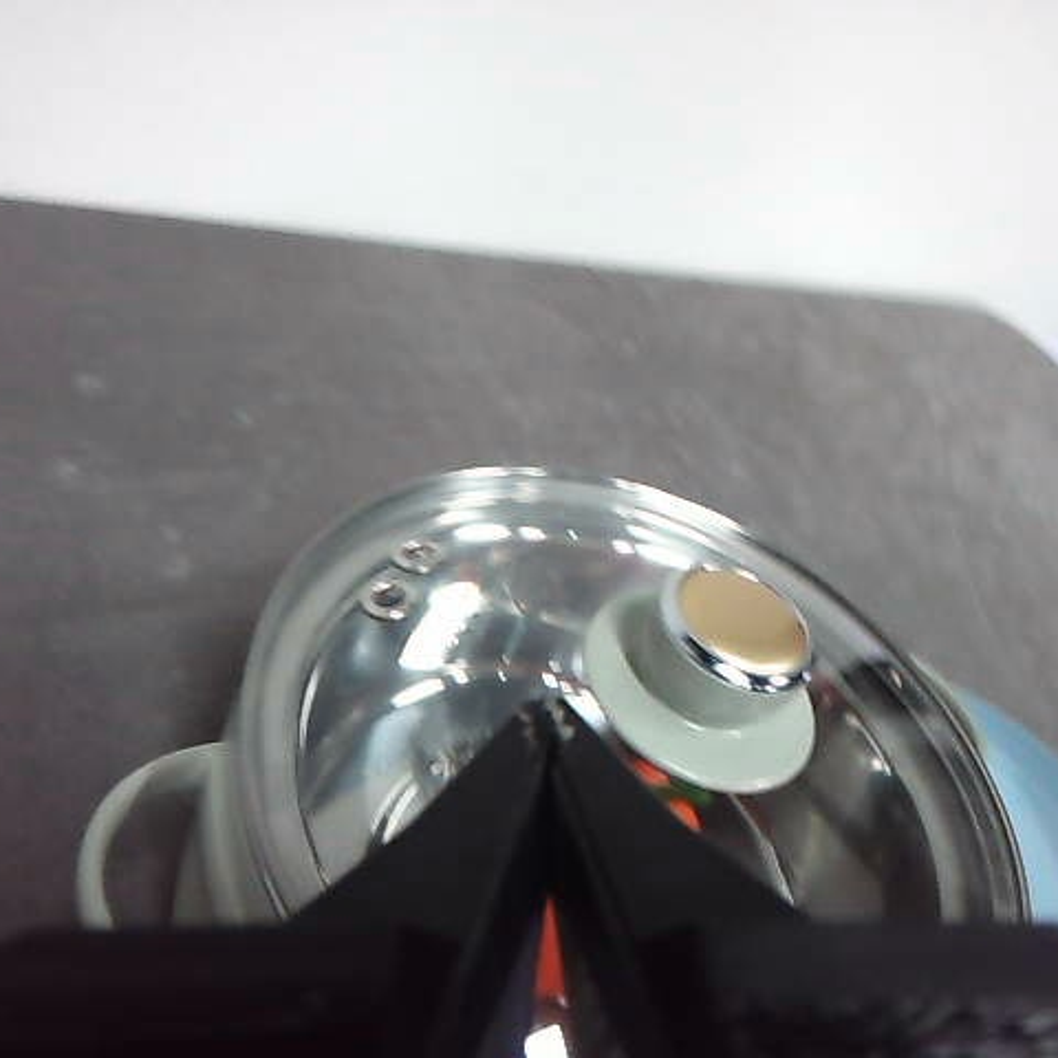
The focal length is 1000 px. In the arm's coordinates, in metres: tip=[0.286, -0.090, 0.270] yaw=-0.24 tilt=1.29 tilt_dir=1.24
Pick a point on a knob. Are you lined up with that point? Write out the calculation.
Knob: pixel (717, 664)
Spot straight below the gripper: below the image
Error right in the image ≈ 0.064 m
Error up in the image ≈ 0.091 m
Image right, in the arm's axes = (cos(yaw), sin(yaw)) = (cos(-0.24), sin(-0.24)) = (0.971, -0.238)
Image up, in the arm's axes = (-sin(yaw), cos(yaw)) = (0.238, 0.971)
Move = error right × image right + error up × image up = 0.064 × (0.971, -0.238) + 0.091 × (0.238, 0.971) = (0.084, 0.073) m
Target = tip + move = (0.286, -0.090) + (0.084, 0.073) = (0.370, -0.017) m
Distance to move = √(0.084² + 0.073²) = 0.111 m
Lined up (within 0.02 m)? 0.111 ≥ 0.02, so no
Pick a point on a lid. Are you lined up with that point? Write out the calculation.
Lid: pixel (466, 640)
Spot straight below the gripper: below the image
Error right in the image ≈ 0.017 m
Error up in the image ≈ 0.172 m
Image right, in the arm's axes = (cos(yaw), sin(yaw)) = (cos(-0.24), sin(-0.24)) = (0.971, -0.238)
Image up, in the arm's axes = (-sin(yaw), cos(yaw)) = (0.238, 0.971)
Move = error right × image right + error up × image up = 0.017 × (0.971, -0.238) + 0.172 × (0.238, 0.971) = (0.057, 0.163) m
Target = tip + move = (0.286, -0.090) + (0.057, 0.163) = (0.343, 0.073) m
Distance to move = √(0.057² + 0.163²) = 0.173 m
Lined up (within 0.02 m)? 0.173 ≥ 0.02, so no
